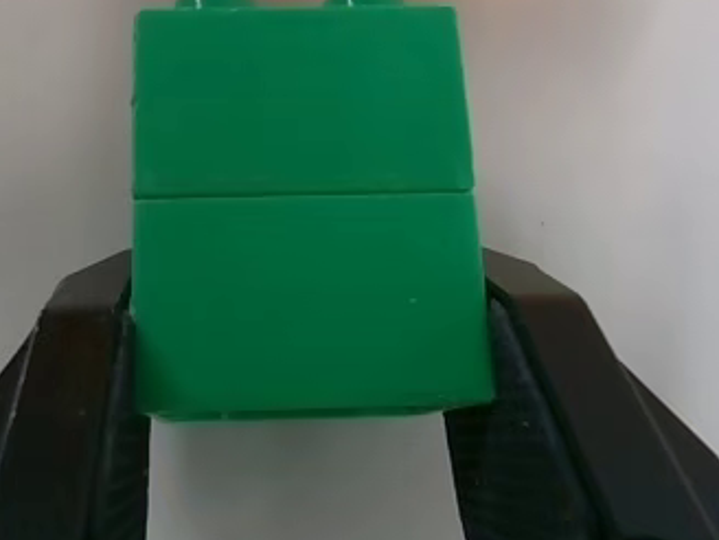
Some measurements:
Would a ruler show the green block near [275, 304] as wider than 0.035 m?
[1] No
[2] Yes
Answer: [1]
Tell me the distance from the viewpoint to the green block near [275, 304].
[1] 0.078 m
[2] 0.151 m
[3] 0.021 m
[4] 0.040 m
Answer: [1]
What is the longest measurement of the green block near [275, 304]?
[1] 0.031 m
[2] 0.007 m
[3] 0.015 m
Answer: [1]
